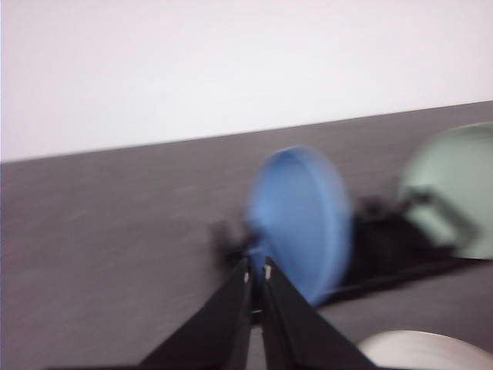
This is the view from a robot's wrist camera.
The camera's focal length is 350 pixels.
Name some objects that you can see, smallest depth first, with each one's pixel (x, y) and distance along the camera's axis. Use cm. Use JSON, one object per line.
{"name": "white plate", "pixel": [402, 349], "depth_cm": 40.2}
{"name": "light green plate", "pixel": [457, 165], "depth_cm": 54.5}

